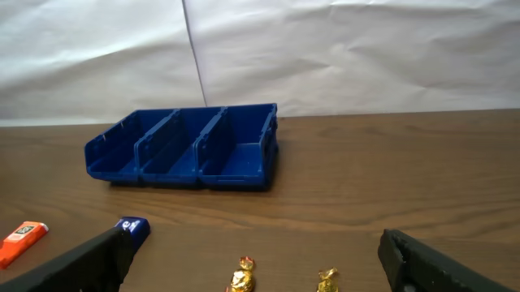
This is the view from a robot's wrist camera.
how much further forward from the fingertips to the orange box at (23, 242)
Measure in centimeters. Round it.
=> 17 centimeters from the fingertips.
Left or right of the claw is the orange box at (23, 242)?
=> Should be left.
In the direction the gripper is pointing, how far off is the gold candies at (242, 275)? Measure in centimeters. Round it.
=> 10 centimeters from the fingertips.
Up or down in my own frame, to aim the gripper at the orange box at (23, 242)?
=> It's down in the gripper's frame.
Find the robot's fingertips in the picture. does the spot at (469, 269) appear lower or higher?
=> The spot at (469, 269) is lower in the picture.
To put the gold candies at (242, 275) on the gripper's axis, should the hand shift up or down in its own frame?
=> Move down.
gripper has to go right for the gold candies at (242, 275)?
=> Nope.
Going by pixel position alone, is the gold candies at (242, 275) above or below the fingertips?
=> In the shot, the gold candies at (242, 275) is below the fingertips.
